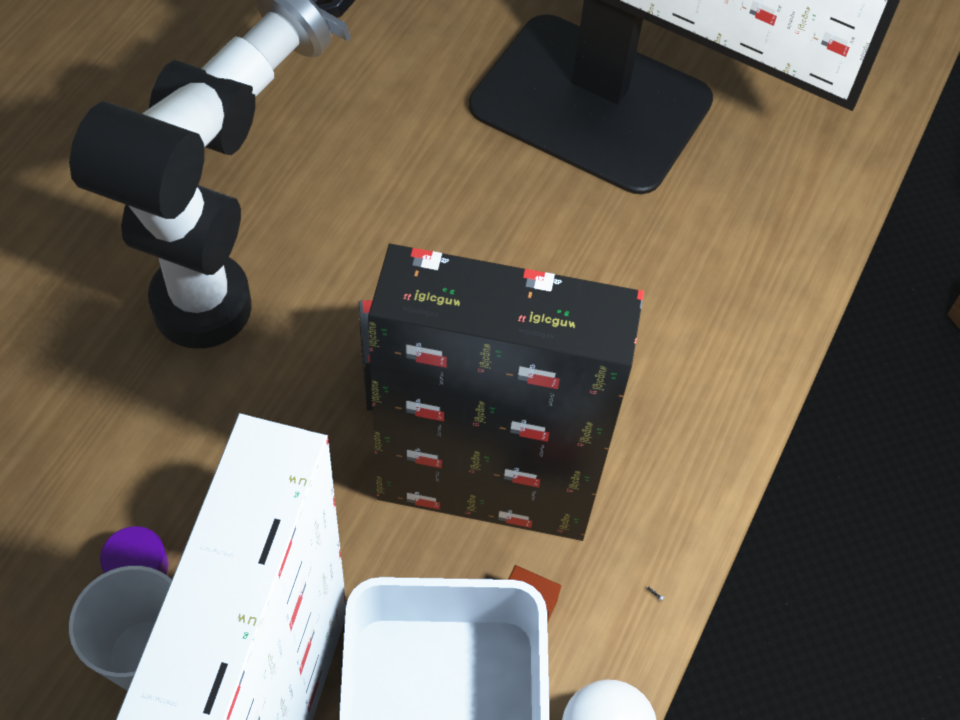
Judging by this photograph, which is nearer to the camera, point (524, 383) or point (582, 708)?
point (524, 383)

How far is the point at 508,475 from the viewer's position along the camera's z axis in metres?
1.07

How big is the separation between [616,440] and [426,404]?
264mm

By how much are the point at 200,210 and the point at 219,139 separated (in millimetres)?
160

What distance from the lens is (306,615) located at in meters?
0.92

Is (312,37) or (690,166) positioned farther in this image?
(690,166)

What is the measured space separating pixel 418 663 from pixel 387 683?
3.0 cm

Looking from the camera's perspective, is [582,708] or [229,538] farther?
[582,708]

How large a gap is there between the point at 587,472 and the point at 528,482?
0.189 ft

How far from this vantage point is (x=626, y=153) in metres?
1.36

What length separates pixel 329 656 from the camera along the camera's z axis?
42.16 inches

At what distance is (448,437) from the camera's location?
103.8 centimetres

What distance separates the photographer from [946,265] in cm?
246.2

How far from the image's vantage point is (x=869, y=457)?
2.25 meters

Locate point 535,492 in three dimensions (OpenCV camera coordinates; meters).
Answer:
(0.045, 0.108, 1.090)

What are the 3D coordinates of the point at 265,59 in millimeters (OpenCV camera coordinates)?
(-202, -283, 1266)

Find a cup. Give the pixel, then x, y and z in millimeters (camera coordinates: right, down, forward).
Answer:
(117, 620), at (-290, 208, 1075)

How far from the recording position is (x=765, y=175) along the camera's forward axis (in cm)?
137.0
